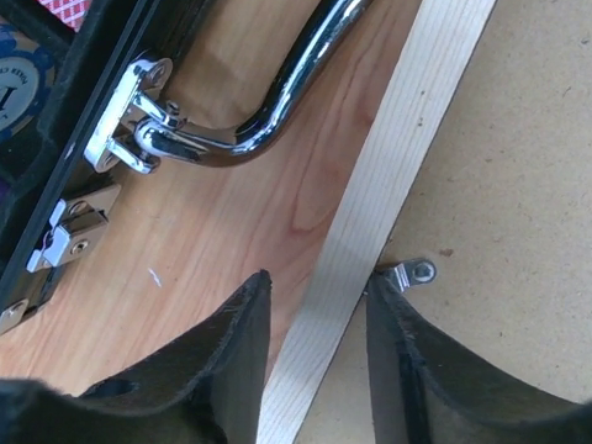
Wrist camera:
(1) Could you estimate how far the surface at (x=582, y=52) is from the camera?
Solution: Roughly 0.12 m.
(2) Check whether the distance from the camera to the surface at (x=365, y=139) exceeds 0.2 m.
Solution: No.
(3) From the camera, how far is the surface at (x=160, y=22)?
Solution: Roughly 0.13 m.
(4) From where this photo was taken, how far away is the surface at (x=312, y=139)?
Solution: Roughly 0.16 m.
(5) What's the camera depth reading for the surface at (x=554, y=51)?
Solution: Roughly 0.13 m.
